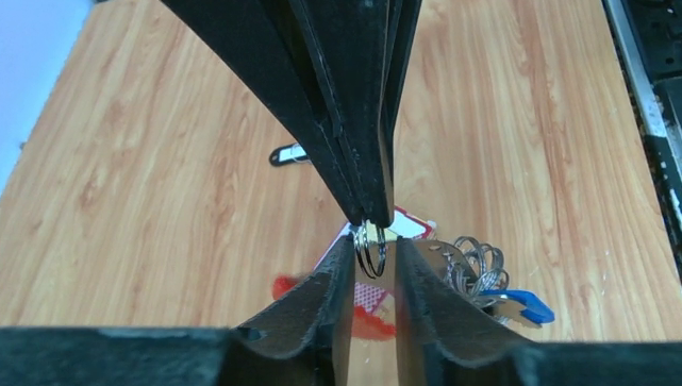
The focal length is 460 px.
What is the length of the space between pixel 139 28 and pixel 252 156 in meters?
0.348

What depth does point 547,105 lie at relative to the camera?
1.216 ft

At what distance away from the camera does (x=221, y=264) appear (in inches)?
16.60

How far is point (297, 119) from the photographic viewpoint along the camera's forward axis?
0.111 metres

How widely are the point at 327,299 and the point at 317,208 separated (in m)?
0.316

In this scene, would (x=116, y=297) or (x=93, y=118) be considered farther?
(x=93, y=118)

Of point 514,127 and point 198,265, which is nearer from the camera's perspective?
point 514,127

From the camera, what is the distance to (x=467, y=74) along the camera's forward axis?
16.41 inches

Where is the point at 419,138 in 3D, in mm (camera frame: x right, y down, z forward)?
(70, -48, 403)

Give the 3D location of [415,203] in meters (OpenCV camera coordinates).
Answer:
(0.062, 0.009, 0.375)

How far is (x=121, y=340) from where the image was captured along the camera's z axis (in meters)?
0.036

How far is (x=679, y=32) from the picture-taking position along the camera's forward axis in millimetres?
346

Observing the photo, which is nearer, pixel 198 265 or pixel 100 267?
pixel 198 265

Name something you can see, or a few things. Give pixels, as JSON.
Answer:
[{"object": "keyring", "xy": [371, 250]}]

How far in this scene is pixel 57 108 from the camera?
0.654 m

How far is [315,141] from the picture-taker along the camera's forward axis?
0.380ft

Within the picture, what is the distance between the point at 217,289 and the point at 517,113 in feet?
0.983

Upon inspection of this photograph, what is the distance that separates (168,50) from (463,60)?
39.8 cm
